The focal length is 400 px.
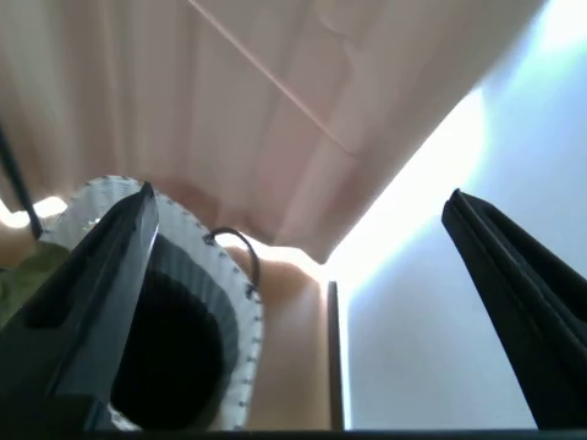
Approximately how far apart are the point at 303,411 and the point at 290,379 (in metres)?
0.09

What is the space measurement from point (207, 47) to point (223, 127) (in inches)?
7.87

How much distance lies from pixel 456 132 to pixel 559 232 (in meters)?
0.33

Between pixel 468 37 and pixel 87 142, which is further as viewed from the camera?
pixel 87 142

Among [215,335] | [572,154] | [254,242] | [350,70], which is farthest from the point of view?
[254,242]

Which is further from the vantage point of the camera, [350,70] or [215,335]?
[215,335]

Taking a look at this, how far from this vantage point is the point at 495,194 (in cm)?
69.4

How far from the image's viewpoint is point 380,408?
0.89 meters

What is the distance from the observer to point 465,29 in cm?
66.4

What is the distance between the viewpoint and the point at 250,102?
31.73 inches

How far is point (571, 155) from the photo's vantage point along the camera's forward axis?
0.58 meters

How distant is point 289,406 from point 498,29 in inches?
38.90

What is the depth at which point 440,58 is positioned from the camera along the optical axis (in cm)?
70.9

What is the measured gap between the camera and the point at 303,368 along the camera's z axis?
114.8cm

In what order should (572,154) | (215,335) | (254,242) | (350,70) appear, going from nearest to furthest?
1. (572,154)
2. (350,70)
3. (215,335)
4. (254,242)

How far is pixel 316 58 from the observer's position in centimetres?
71.3

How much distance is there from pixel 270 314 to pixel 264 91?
0.69 m

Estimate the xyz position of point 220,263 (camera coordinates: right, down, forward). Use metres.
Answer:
(-0.141, 0.085, 0.766)

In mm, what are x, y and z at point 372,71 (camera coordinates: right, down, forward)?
(145, -273, 735)

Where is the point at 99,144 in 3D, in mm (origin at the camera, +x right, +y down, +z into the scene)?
(-447, -174, 893)

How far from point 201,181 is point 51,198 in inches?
17.81

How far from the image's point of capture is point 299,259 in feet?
4.28
